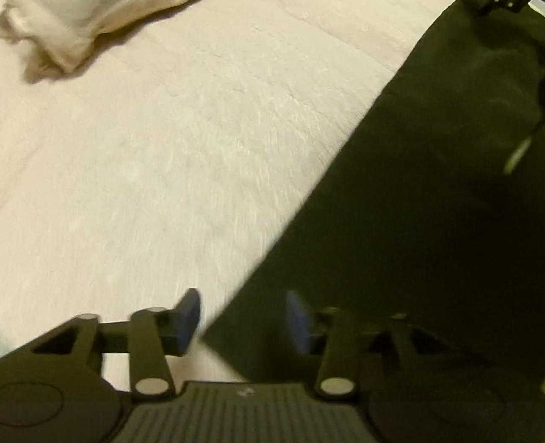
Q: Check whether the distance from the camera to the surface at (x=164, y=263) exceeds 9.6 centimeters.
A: yes
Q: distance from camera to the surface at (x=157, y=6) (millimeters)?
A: Depth: 291 millimeters.
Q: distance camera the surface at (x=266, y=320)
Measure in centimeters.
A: 19 centimeters from the camera.
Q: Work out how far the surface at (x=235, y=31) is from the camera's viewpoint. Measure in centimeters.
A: Its depth is about 29 centimeters.
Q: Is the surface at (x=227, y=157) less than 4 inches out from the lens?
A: no
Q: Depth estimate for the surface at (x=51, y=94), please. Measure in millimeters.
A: I'd estimate 262 millimeters.
